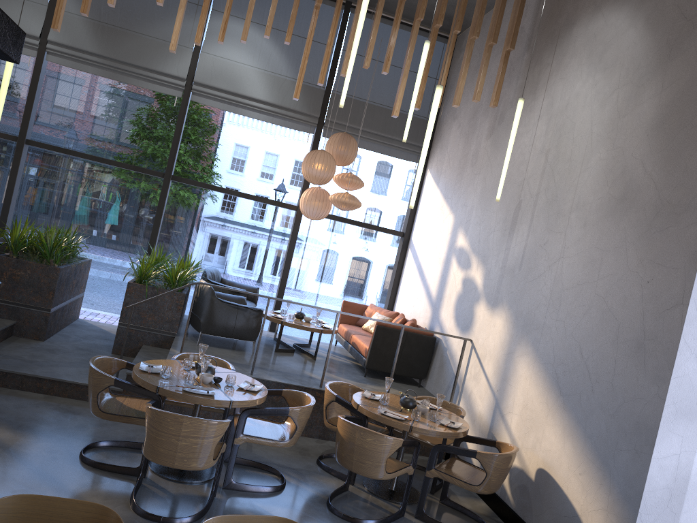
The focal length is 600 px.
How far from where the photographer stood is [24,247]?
7.20 metres

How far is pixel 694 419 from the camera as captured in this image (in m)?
4.01

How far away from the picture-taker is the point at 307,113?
9.42 m

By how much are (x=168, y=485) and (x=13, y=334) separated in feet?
12.1

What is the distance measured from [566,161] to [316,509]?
153 inches

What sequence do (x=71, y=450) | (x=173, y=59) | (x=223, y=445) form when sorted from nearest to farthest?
1. (x=223, y=445)
2. (x=71, y=450)
3. (x=173, y=59)

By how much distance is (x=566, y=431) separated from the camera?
4872 millimetres

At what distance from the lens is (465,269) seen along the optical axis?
24.7 ft

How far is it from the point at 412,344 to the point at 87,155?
5.48 meters

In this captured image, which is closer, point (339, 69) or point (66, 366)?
point (66, 366)

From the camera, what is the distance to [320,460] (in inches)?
232

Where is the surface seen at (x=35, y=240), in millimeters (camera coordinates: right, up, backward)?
(-3650, 242, -7045)

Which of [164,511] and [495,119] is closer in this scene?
[164,511]

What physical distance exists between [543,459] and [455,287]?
295cm

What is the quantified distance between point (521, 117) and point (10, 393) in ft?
20.0

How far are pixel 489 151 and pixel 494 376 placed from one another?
2.94 meters

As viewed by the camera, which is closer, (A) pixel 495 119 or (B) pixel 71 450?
(B) pixel 71 450

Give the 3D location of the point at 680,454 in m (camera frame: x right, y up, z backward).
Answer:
(2.20, -1.28, -4.00)

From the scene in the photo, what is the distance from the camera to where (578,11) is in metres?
6.21

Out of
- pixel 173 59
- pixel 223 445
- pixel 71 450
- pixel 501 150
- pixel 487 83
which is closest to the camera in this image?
pixel 223 445

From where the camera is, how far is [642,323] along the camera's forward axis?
14.2ft

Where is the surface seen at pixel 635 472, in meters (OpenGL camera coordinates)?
(1.93, -1.42, -4.07)

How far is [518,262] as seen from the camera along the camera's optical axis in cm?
626
